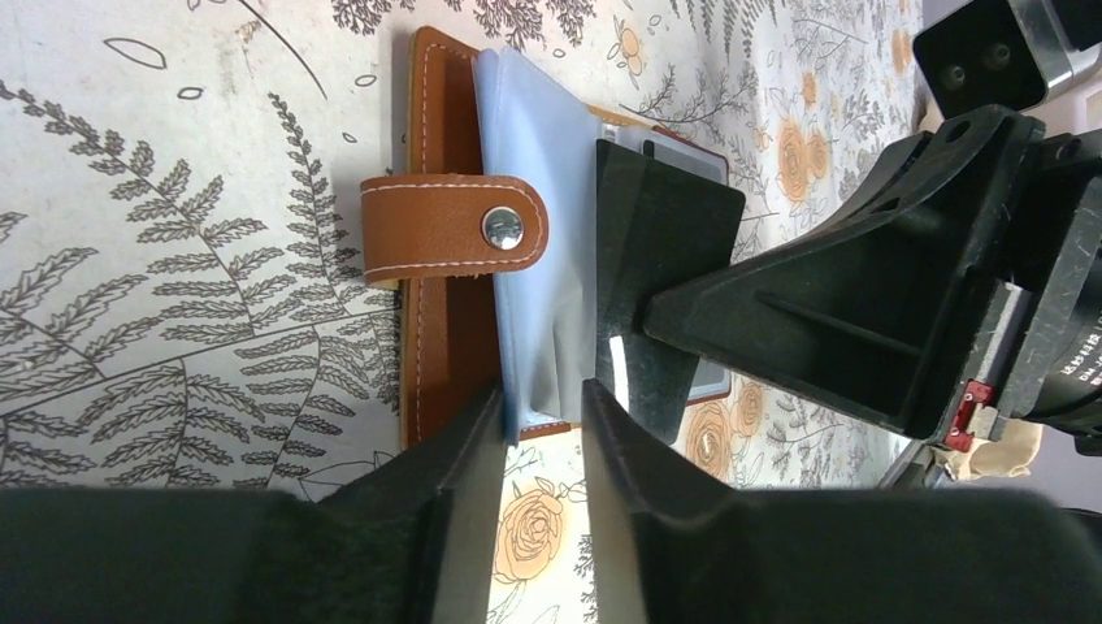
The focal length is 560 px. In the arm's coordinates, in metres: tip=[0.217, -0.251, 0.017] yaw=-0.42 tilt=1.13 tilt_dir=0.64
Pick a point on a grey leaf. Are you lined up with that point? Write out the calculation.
Grey leaf: at (21, 298)
Going straight down, the gripper lands at: (540, 387)
Gap right in the picture ≈ -0.102 m
Gap up in the picture ≈ 0.019 m
Picture right, in the arm's axes = (cos(yaw), sin(yaw)) = (cos(-0.42), sin(-0.42)) = (0.913, -0.408)
Picture up, in the arm's axes = (-sin(yaw), cos(yaw)) = (0.408, 0.913)
Move = gap right * picture right + gap up * picture up = -0.102 * (0.913, -0.408) + 0.019 * (0.408, 0.913) = (-0.085, 0.059) m
Target = tip + move = (0.217, -0.251) + (-0.085, 0.059) = (0.132, -0.192) m
Distance to move = sqrt((-0.085)^2 + 0.059^2) = 0.103 m
Lined up (within 0.02 m)? 0.103 >= 0.02, so no
